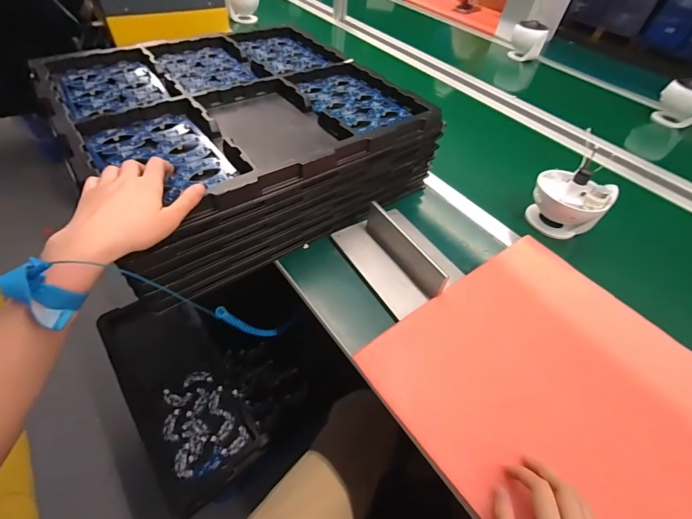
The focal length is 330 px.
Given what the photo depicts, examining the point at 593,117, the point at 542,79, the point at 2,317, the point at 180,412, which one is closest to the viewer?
the point at 2,317

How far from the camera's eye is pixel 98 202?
319 millimetres

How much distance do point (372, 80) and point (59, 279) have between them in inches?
23.39

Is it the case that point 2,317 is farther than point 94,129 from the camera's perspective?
No

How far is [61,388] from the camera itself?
100.8 cm

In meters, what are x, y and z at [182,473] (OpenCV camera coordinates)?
(-0.319, 0.420, 0.651)

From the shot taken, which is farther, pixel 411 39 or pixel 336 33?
pixel 411 39

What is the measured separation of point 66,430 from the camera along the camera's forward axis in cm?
98.3

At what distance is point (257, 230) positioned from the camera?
46.7 centimetres

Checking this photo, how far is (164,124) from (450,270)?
496 millimetres

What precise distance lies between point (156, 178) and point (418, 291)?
1.205ft

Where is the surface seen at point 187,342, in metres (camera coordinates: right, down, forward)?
(-0.383, 0.199, 0.802)

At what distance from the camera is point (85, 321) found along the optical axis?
3.412ft

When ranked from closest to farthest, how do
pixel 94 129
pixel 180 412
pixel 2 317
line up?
pixel 2 317
pixel 94 129
pixel 180 412

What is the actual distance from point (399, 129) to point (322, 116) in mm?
126

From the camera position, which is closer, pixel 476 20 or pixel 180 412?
pixel 180 412

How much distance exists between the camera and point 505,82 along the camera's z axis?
1.334 m

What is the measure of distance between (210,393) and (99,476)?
0.540m

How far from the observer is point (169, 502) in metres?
0.632

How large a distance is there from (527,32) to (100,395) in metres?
1.884

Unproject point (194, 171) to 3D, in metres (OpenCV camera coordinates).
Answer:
(-0.202, -0.117, 0.444)

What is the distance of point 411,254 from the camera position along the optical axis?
489mm

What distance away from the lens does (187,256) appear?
414mm
